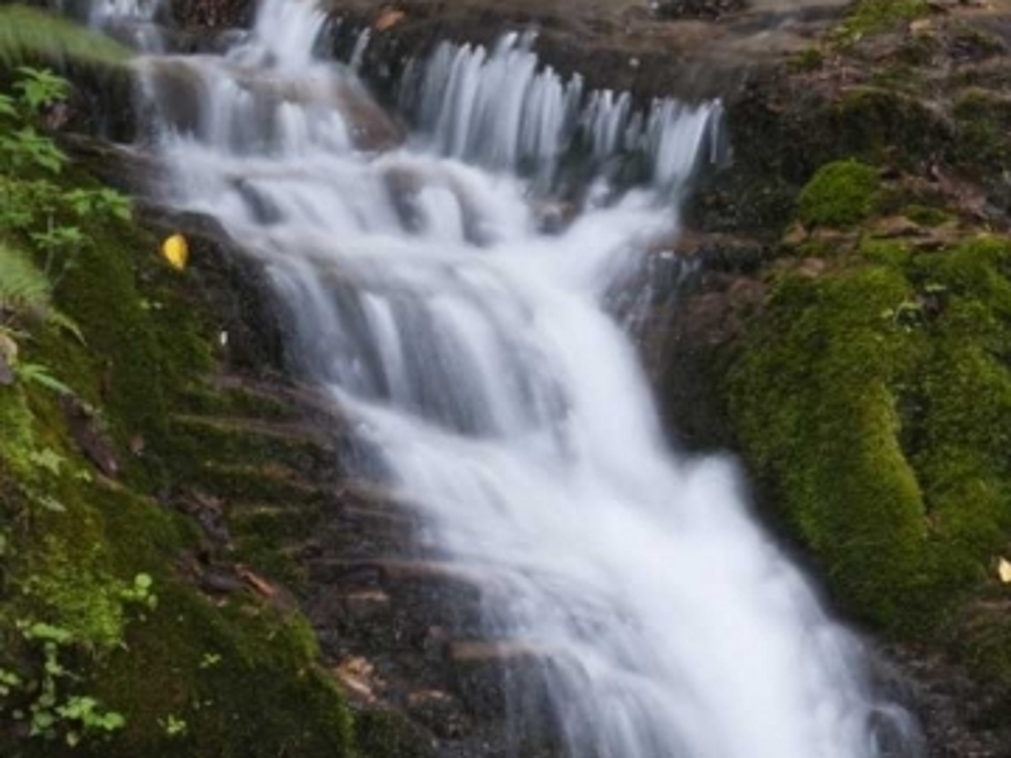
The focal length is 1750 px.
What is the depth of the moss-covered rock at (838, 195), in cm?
715.2
